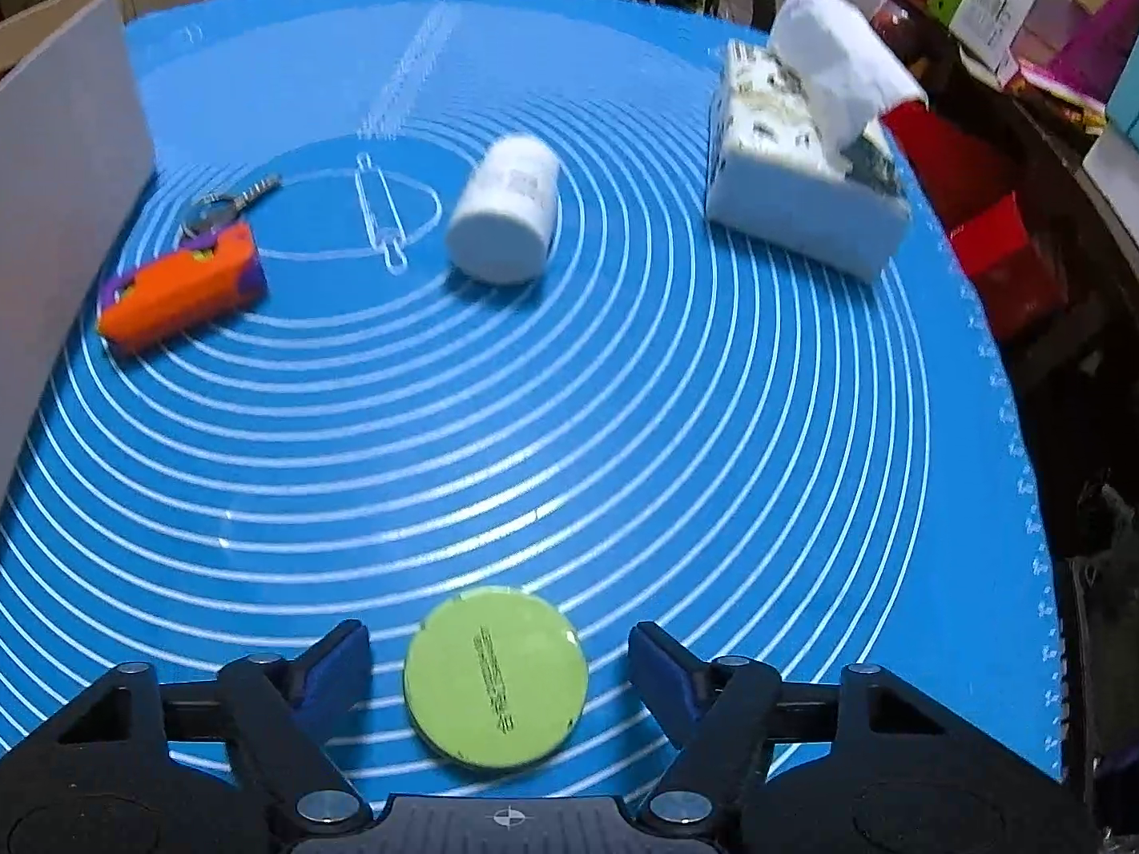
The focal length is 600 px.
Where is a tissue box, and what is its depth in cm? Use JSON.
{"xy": [798, 195], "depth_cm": 21.2}
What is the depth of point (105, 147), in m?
0.188
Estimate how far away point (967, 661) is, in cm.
17.0
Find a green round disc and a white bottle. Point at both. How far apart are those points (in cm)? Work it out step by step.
Green round disc: at (496, 668), depth ≈ 15.3 cm
White bottle: at (505, 216), depth ≈ 19.3 cm
Difference across the image ≈ 14.3 cm
Depth difference = 19.3 - 15.3 = 4.0 cm
Total distance = sqrt(difference across the image^2 + depth difference^2) = sqrt(14.3^2 + 4.0^2) = 14.8 cm
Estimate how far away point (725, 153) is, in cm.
21.0
